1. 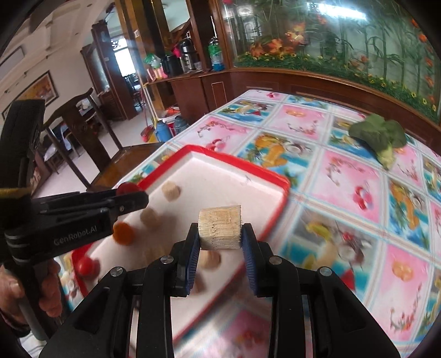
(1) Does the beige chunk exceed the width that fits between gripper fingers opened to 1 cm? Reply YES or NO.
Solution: YES
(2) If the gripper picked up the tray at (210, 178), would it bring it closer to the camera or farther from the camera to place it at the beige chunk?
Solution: Closer
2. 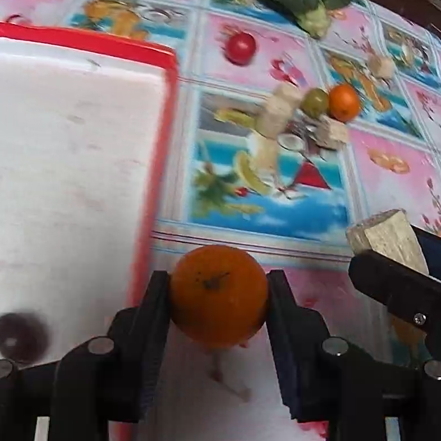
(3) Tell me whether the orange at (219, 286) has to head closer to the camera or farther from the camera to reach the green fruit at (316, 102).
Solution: Farther
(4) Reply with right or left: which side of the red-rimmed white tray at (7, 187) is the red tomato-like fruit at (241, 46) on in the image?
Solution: Right
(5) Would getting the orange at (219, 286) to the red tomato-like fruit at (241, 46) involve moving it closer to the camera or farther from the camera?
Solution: Farther
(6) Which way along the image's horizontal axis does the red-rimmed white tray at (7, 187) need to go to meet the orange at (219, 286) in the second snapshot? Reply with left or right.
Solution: Right
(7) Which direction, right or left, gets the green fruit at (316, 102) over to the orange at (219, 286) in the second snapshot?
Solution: Left
